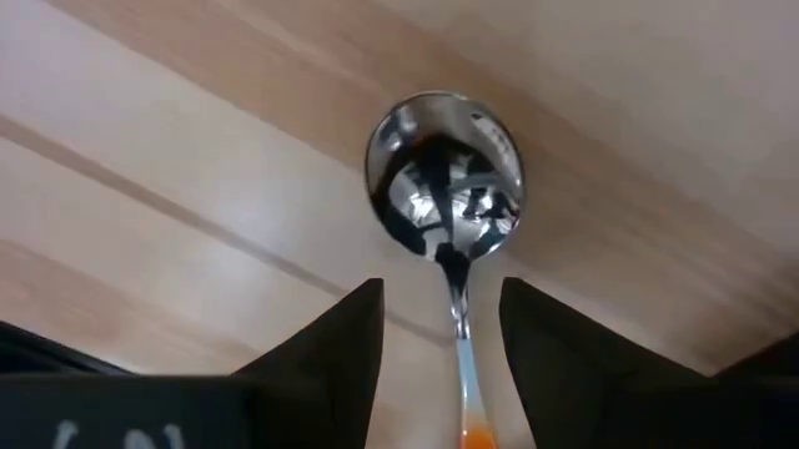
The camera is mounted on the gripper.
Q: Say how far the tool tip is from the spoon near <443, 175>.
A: roughly 34 millimeters
